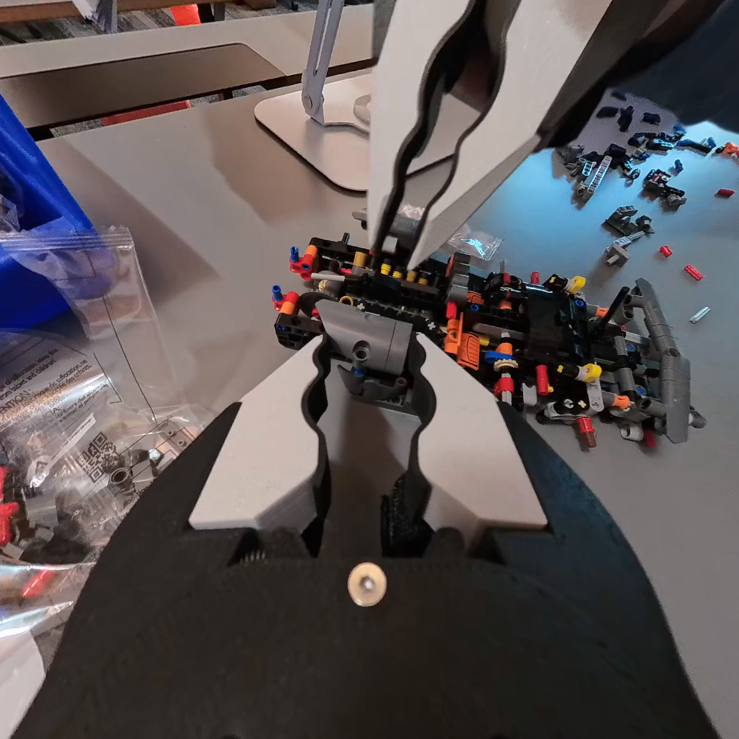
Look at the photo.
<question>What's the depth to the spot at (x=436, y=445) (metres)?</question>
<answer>I'd say 0.079 metres.</answer>
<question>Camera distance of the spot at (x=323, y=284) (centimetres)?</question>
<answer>Estimated at 18.9 centimetres.</answer>
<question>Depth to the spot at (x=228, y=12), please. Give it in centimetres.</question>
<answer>Approximately 280.4 centimetres.</answer>
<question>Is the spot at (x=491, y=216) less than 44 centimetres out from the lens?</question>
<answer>Yes.</answer>
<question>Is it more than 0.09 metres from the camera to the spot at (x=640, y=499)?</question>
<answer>Yes.</answer>
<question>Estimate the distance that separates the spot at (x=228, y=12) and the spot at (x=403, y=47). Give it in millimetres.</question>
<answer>Roughly 4310 millimetres.</answer>
